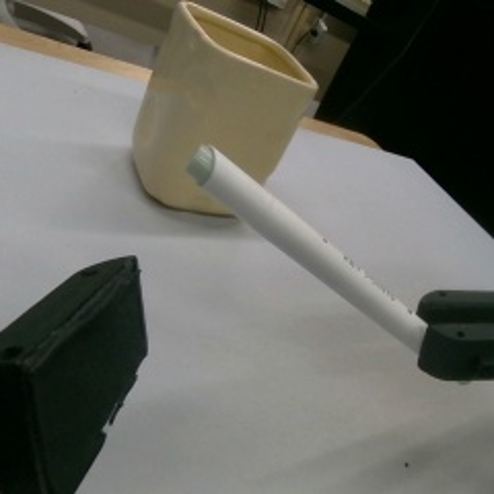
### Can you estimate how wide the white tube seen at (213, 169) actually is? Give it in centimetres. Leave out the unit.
1.2

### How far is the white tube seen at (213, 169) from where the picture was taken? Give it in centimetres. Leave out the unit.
13.3

